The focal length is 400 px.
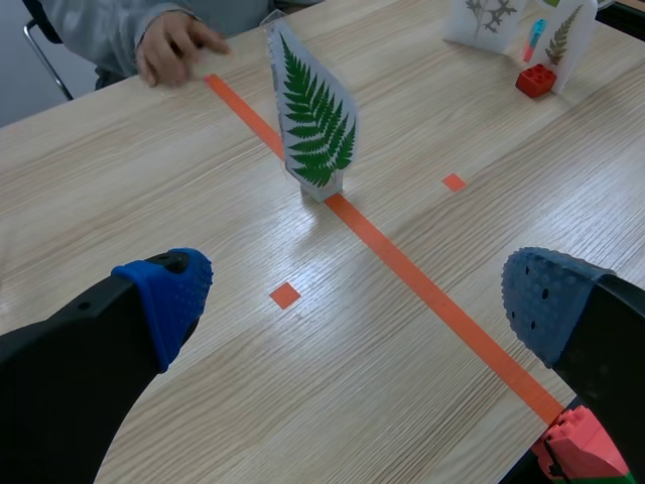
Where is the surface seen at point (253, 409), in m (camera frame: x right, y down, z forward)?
(-0.055, 0.122, 0.300)

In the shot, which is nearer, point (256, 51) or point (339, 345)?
point (339, 345)

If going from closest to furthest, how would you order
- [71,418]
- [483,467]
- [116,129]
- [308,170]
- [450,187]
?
[71,418], [483,467], [308,170], [450,187], [116,129]

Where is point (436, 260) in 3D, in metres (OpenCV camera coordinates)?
(0.104, 0.010, 0.370)

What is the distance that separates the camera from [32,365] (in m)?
0.062

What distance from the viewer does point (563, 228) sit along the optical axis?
1.279 ft

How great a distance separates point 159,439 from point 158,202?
230mm

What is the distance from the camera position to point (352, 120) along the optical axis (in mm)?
364

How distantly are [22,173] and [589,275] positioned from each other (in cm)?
53.1

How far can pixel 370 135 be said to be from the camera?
46.3 centimetres

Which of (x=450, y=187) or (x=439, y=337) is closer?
(x=439, y=337)

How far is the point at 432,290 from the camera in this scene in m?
0.354

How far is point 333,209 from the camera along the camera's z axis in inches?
15.89

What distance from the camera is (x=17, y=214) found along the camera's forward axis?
1.318 feet

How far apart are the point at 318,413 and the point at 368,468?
0.167 feet

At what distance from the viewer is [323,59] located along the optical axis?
545mm

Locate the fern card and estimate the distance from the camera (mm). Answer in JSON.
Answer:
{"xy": [313, 126], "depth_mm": 345}

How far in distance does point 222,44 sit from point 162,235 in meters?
0.317
